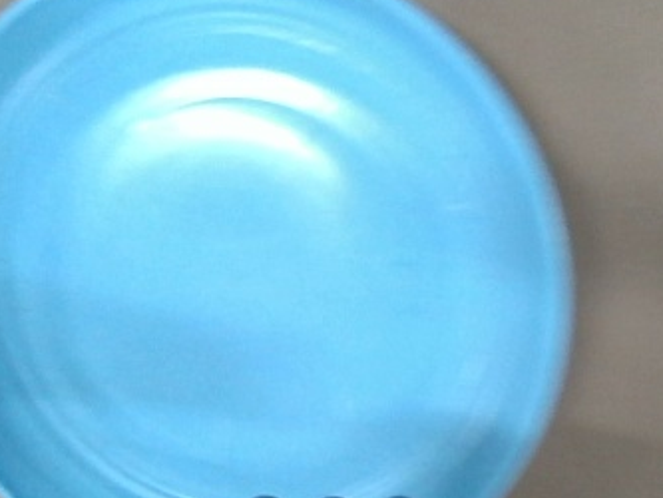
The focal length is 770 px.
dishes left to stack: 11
### Find the depth of the spot at pixel (x=616, y=184). (Unit: centimetres) No need to be exact.
Roughly 23 centimetres.

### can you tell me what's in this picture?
a shiny, round blue plate or shallow dish seen up close on a plain brownish-grey surface, partly cut off by the frame.

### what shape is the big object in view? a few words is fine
round, like a circle

### What is the distance between the camera and the blue plate seen at (x=231, y=248)? (Unit: centimetres) No need to be exact.
The blue plate seen at (x=231, y=248) sits about 24 centimetres away.

### How far does the spot at pixel (x=305, y=28) lie from the point of view of this shot? (Unit: centimetres) No need to be exact.
About 22 centimetres from the camera.

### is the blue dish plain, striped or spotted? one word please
plain

### the depth at the spot at pixel (x=16, y=403)? (Unit: centimetres) No need to be exact.
It's about 26 centimetres away.

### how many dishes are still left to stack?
there are 11 dishes left to stack.

